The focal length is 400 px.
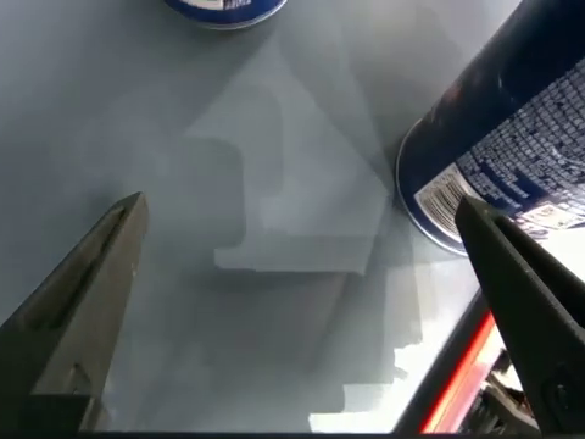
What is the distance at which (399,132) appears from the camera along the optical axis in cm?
17.7

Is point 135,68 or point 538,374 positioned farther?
point 135,68

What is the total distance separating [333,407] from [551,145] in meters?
0.110

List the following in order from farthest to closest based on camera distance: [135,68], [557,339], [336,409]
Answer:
[135,68] → [336,409] → [557,339]

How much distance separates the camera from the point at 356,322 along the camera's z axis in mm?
155

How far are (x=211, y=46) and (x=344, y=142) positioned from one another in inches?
3.00

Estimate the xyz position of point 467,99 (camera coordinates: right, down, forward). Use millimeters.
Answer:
(49, -34, 115)

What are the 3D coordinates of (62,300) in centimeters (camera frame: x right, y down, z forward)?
(-5.0, 1.8, 8.4)

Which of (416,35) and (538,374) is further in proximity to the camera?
(416,35)

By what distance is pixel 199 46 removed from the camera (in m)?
0.183

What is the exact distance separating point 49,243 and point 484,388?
17.9cm

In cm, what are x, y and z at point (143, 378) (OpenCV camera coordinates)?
(-5.6, 6.0, 14.6)

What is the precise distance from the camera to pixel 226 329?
0.498ft

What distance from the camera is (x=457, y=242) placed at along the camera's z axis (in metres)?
0.157

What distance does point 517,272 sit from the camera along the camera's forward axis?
98mm

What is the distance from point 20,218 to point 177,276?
70mm

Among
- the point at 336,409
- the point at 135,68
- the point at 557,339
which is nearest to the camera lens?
the point at 557,339

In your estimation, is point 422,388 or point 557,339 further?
point 422,388

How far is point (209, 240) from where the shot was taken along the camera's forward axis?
0.161 m

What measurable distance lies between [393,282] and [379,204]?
0.032 meters

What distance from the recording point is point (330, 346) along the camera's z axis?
0.152 metres

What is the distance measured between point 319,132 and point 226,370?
10.5cm

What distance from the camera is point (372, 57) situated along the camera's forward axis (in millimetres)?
186
